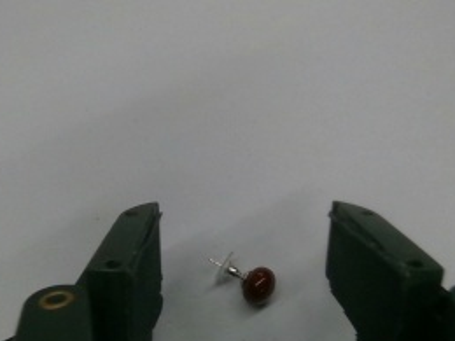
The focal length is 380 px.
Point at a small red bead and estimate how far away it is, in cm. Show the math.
Pixel: (258, 284)
Endpoints: (246, 298), (272, 272)
Size in the image = sqrt((272 - 246)**2 + (298 - 272)**2) = 37 px
True size ~ 1.1 cm
Depth = focal length * true size / size in the image = 380 * 1.1 / 37 = 11.3 cm
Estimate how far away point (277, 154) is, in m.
0.139
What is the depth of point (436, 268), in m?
0.066
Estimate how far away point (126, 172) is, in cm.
13.6
